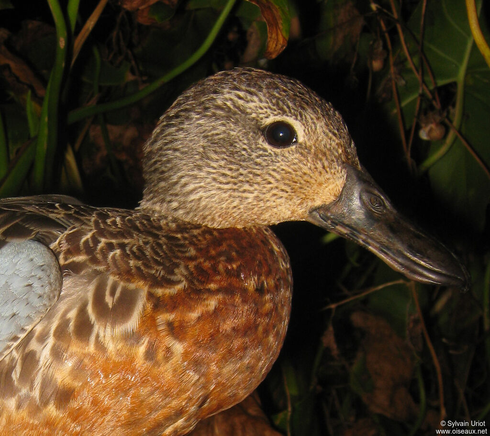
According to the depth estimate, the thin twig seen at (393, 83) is 9 in from the camera.
